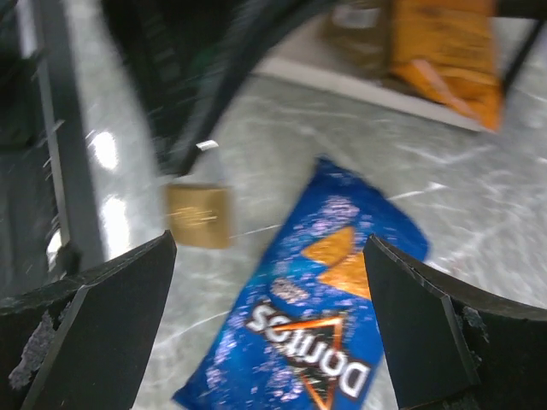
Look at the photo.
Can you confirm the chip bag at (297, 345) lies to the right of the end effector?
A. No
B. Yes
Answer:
B. Yes
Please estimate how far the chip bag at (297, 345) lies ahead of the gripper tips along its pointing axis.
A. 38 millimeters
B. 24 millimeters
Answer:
B. 24 millimeters
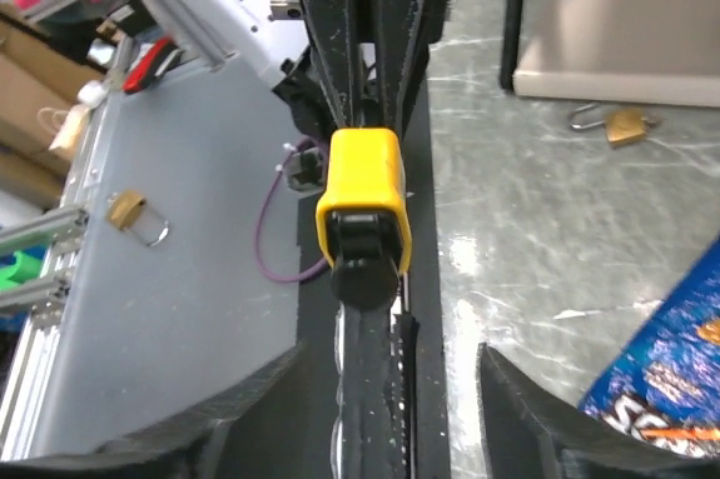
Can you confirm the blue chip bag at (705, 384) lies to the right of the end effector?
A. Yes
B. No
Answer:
A. Yes
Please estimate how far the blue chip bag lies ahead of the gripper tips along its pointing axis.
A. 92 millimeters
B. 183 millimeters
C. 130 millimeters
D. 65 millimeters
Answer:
A. 92 millimeters
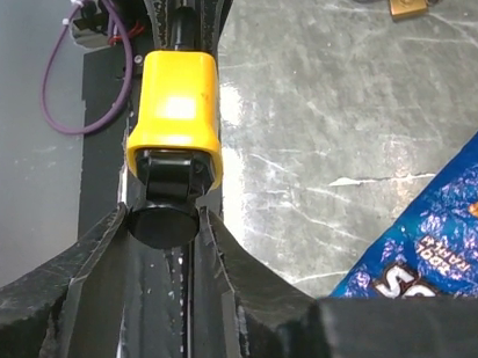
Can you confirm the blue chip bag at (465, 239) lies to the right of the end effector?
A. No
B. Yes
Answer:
B. Yes
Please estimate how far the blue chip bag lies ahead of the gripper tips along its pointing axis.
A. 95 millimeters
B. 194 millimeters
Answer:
A. 95 millimeters
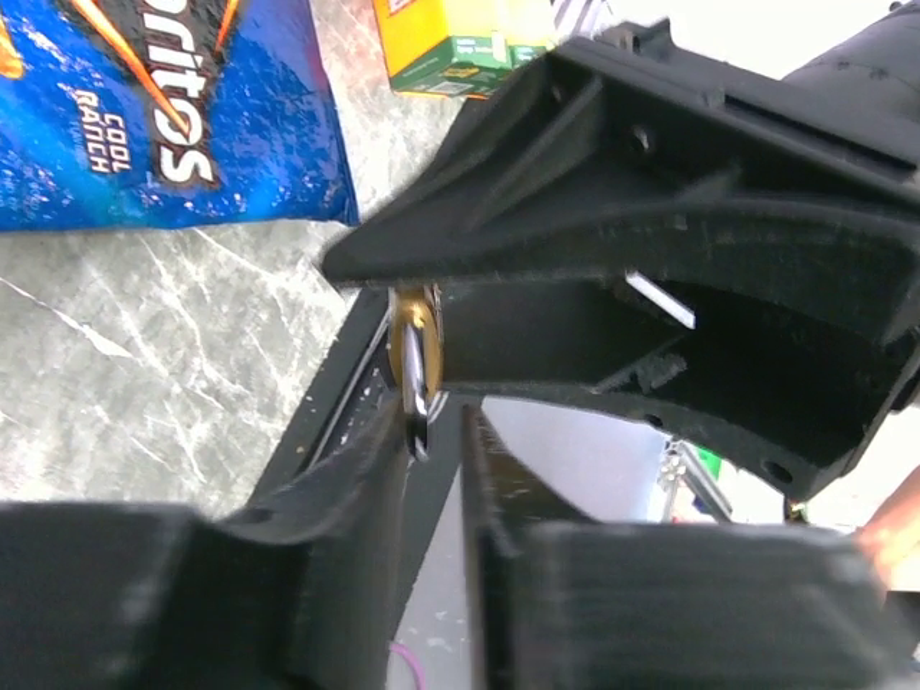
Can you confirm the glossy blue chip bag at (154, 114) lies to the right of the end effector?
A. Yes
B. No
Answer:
B. No
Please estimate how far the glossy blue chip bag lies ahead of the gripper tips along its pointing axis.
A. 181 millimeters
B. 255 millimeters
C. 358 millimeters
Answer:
A. 181 millimeters
